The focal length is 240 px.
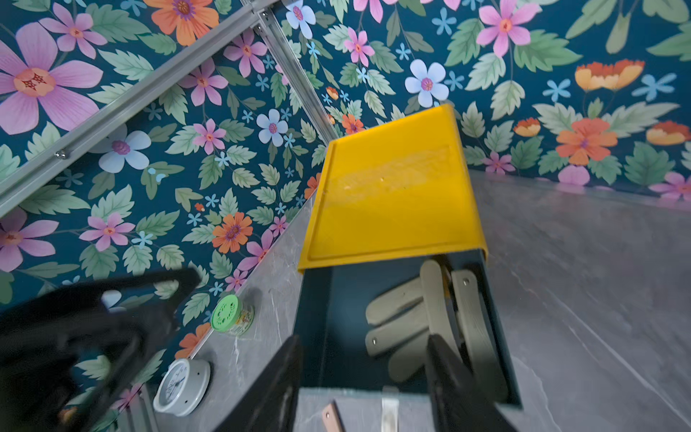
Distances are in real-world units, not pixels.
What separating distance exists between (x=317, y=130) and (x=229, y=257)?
1.349ft

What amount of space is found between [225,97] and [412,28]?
1.377 ft

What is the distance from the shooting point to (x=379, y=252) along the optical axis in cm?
23.4

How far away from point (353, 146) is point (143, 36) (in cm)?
43.5

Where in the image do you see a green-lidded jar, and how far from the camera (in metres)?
(231, 315), 0.494 metres

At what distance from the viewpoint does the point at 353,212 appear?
277mm

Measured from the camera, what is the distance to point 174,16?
0.454 m

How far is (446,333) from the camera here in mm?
221

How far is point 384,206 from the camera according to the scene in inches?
10.39

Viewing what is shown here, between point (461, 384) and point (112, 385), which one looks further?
point (112, 385)

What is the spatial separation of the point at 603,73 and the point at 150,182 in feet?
2.458

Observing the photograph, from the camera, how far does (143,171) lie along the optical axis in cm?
47.6

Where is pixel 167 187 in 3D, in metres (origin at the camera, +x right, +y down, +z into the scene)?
(-0.399, -0.045, 0.509)

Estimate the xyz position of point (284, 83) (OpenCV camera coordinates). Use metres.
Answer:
(-0.190, -0.312, 0.637)

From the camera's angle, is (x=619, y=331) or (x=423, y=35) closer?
(x=619, y=331)

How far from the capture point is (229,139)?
1.878ft

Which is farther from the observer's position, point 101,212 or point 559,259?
point 101,212

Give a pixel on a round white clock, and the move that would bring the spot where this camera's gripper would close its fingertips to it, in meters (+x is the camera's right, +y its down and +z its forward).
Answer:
(181, 381), offset (-0.338, 0.257, 0.372)

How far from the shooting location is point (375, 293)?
0.927 feet
